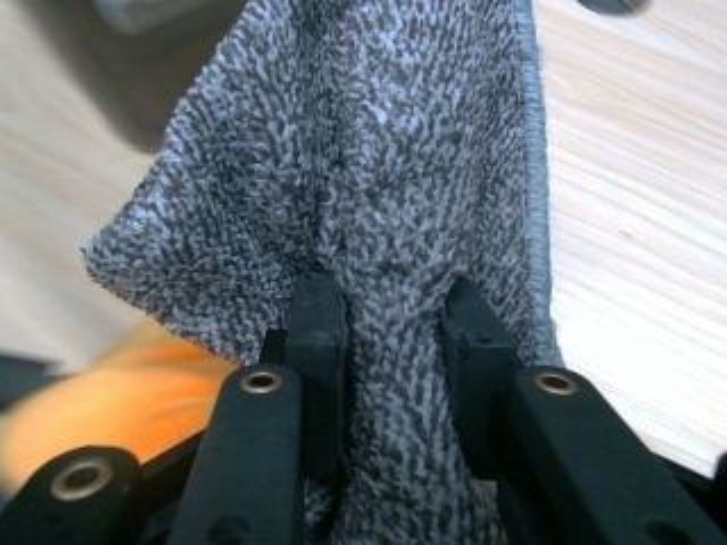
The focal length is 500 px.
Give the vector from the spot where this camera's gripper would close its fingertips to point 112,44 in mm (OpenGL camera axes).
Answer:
(-110, 104, -92)

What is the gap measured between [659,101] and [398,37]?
10.02 inches

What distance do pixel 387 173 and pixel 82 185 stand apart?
22.2 cm

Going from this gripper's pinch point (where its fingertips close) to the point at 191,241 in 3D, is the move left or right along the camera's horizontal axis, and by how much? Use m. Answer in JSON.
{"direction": "left", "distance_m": 0.035}

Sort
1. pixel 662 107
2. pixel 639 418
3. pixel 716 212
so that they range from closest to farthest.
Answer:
pixel 639 418 < pixel 716 212 < pixel 662 107

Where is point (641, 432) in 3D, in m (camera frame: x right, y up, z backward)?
(0.113, -0.065, -0.207)

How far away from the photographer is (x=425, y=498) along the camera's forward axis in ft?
0.26

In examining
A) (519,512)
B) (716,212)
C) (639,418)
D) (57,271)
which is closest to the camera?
(519,512)

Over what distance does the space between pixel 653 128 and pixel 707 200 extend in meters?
0.05

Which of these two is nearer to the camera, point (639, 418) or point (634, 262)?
point (639, 418)

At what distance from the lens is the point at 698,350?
22.2 cm

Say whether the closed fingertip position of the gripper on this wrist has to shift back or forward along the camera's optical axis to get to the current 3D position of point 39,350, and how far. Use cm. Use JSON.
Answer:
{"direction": "forward", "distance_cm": 10.0}

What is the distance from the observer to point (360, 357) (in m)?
0.09

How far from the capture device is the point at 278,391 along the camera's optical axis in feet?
0.22

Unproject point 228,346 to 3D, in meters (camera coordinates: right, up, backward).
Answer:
(-0.029, -0.016, -0.104)

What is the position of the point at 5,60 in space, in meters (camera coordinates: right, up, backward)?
(-0.220, 0.131, -0.289)

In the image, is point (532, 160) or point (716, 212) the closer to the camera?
point (532, 160)

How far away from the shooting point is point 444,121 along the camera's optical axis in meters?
0.09

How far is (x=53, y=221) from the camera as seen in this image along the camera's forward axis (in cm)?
24.1

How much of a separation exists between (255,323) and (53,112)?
0.25 metres

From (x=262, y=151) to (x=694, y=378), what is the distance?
0.700 ft

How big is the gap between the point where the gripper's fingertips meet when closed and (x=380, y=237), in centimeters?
2.5

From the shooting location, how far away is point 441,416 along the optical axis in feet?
0.27

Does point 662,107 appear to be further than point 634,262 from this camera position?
Yes

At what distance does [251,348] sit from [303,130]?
0.05 metres

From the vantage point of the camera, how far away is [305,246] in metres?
0.10

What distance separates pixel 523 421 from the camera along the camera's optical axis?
0.220ft
